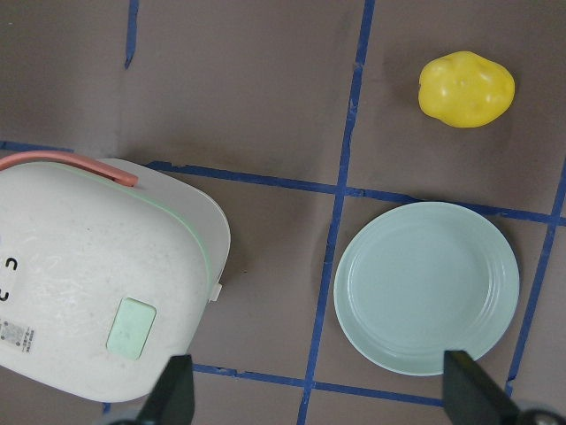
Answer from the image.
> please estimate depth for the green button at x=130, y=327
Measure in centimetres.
29.2
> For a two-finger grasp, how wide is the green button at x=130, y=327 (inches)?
1.0
